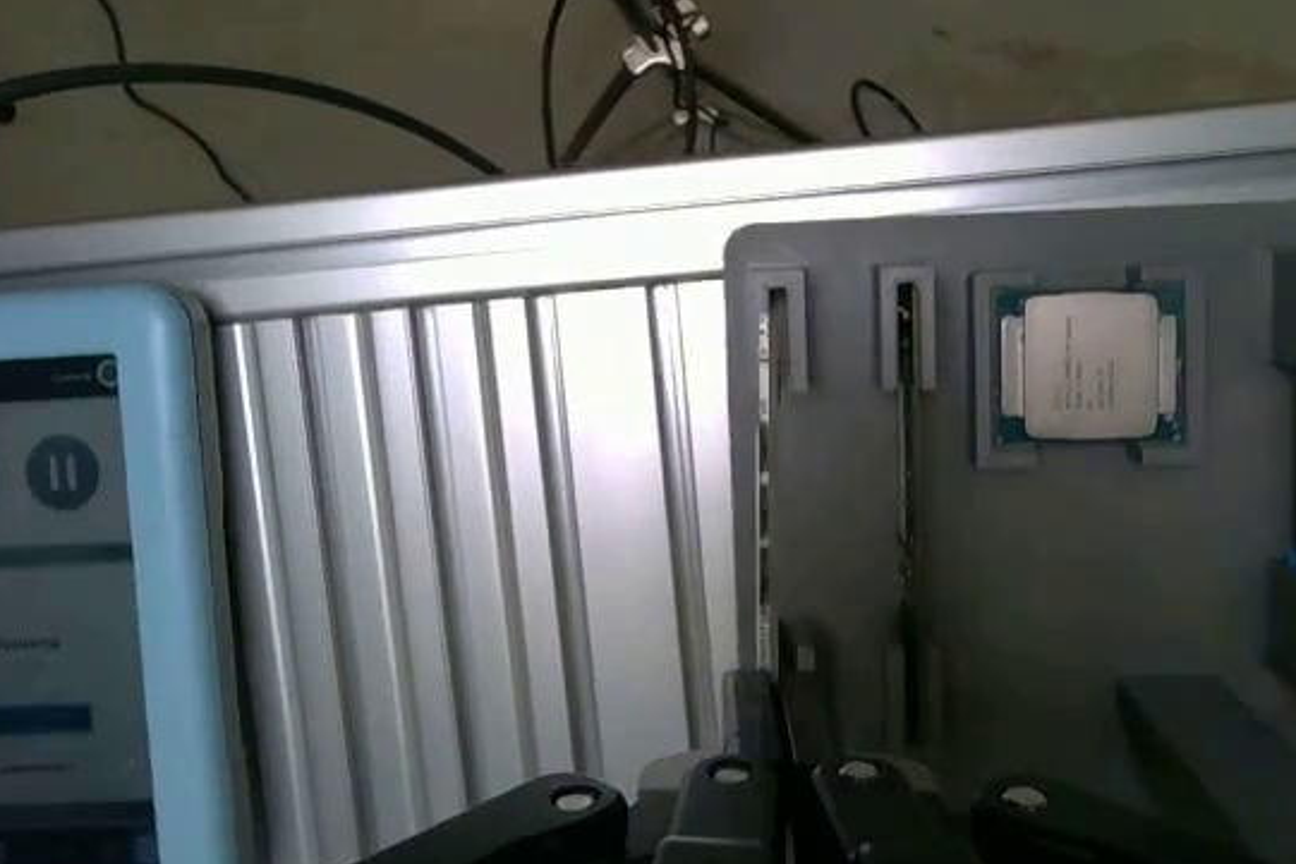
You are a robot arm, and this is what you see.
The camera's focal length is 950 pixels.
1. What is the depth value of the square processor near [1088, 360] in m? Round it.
~0.27 metres
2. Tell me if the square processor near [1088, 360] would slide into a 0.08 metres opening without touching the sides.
Yes
